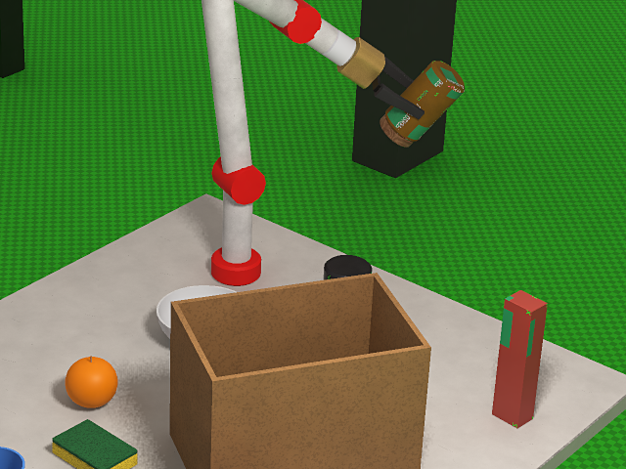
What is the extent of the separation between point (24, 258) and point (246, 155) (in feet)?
6.790

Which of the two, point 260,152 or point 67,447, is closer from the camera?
point 67,447

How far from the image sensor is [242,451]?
7.764ft

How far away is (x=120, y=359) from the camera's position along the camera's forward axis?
2728 millimetres

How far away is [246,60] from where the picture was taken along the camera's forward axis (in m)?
5.973

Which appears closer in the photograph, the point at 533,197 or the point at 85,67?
the point at 533,197

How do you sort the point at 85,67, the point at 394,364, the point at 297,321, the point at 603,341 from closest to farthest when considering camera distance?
1. the point at 394,364
2. the point at 297,321
3. the point at 603,341
4. the point at 85,67

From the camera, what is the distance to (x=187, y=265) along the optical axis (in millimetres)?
2979

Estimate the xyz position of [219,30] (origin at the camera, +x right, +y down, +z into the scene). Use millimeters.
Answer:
(-139, -304, 2704)

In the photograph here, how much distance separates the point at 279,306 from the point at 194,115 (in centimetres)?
312.6

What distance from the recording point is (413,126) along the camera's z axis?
2.973 meters

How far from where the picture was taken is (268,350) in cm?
254.4

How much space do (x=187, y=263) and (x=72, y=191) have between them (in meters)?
2.194

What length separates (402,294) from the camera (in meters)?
2.928

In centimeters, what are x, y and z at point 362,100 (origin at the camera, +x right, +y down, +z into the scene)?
(14.3, -38.9, 524.7)

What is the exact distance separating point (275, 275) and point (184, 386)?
1.802ft

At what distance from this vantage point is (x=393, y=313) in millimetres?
2485
